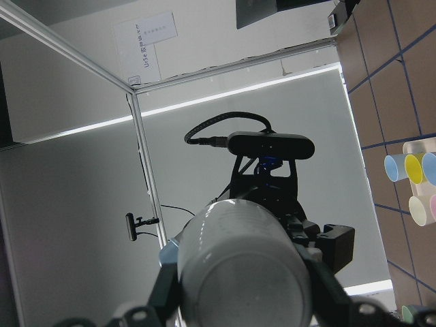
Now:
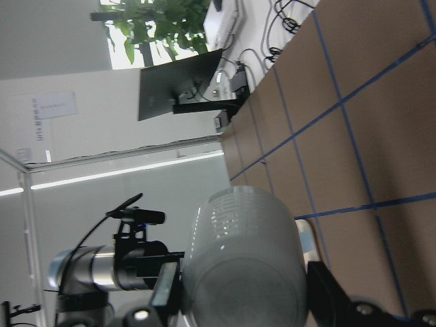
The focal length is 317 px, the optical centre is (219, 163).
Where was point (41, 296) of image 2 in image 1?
[159, 211]
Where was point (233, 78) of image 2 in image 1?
out of view
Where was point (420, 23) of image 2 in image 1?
out of view
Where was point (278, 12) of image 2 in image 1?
out of view
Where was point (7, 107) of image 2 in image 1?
[115, 36]
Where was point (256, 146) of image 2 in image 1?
[390, 39]
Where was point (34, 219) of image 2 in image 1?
[144, 140]
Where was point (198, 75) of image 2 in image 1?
out of view
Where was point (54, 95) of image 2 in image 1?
[155, 18]
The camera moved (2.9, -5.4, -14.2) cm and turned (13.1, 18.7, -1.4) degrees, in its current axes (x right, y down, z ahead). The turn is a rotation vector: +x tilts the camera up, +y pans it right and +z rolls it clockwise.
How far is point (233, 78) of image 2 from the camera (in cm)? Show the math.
Match in image 1: out of view, so can't triangulate
Depth by eye ≈ 145.8 cm
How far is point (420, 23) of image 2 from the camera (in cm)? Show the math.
Match in image 1: out of view, so can't triangulate
Depth by eye ≈ 50.2 cm
